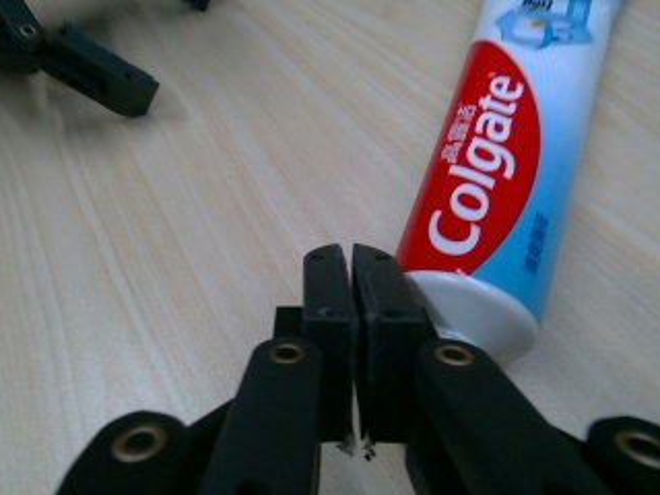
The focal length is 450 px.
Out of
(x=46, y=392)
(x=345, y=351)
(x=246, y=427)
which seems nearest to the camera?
(x=246, y=427)

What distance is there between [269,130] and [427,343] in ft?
0.440

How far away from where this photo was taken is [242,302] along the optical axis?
144 millimetres

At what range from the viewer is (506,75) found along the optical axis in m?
0.146

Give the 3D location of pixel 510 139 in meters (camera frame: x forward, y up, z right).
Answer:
(0.133, 0.031, 0.052)

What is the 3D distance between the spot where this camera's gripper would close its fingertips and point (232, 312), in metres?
0.047

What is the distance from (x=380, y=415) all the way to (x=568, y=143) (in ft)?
0.342

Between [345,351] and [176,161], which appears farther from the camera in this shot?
[176,161]

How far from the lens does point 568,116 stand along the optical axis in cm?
14.0

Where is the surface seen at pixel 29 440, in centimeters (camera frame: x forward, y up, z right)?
(12.7, -5.8, -9.0)

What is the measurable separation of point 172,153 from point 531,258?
0.462 feet

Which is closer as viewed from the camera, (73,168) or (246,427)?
(246,427)

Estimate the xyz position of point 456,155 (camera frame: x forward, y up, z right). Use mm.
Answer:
(134, 27, 37)

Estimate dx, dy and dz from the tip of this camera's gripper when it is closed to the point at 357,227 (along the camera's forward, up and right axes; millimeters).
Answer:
(42, 13, 8)

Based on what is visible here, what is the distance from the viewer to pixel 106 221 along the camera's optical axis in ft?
0.552

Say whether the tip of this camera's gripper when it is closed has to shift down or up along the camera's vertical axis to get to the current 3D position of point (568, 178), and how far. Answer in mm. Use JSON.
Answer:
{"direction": "up", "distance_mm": 26}

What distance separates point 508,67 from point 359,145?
0.056 m

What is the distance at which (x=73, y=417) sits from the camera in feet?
0.425

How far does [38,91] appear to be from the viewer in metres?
0.218

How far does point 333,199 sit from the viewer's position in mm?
162

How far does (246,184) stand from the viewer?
170 mm

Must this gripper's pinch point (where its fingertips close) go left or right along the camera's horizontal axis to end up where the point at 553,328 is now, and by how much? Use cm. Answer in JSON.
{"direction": "right", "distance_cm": 6.1}

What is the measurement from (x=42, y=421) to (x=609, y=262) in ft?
0.581

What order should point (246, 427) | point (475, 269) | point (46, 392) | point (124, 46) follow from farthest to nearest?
point (124, 46) > point (46, 392) > point (475, 269) > point (246, 427)

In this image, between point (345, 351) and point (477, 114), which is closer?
point (345, 351)

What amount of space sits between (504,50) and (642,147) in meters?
0.058

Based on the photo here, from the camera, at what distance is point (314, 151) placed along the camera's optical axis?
0.573 feet
